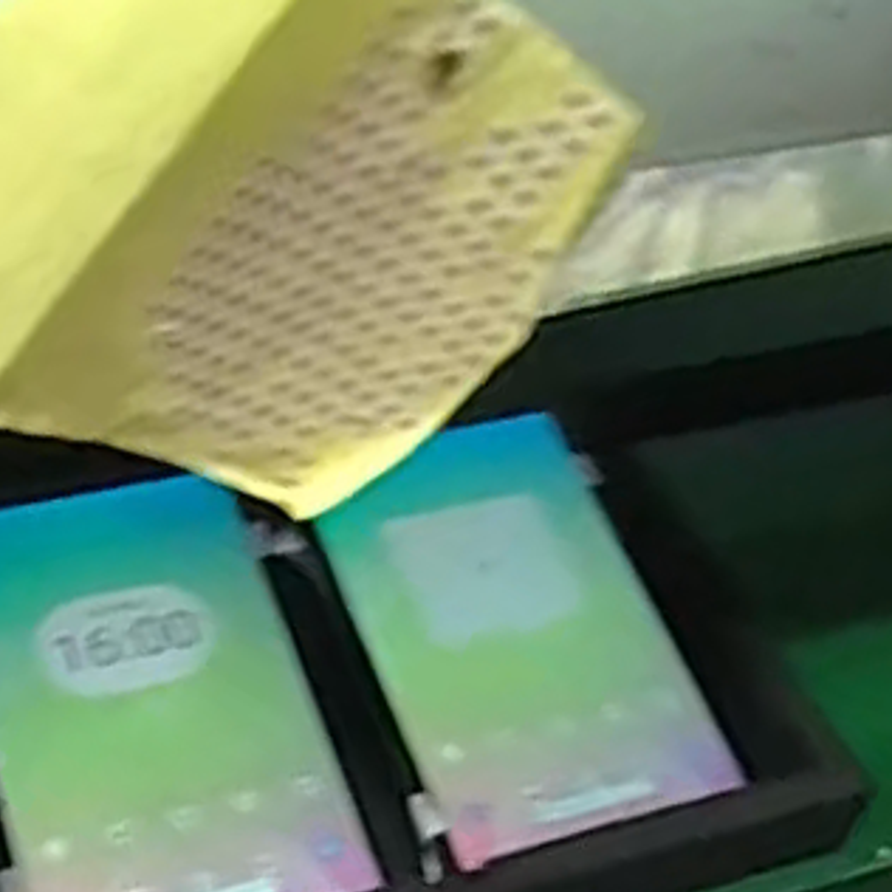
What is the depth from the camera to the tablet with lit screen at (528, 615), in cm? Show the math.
Opposite edges: (444, 431), (612, 825)
Physical size across the view ≈ 20.8 cm
Size in the image = √((612 − 444)² + (825 − 431)²) = 428 px
Focal length ≈ 1580 px
Depth = focal length × physical size / size in the image = 1580 × 20.8 / 428 = 76.8 cm
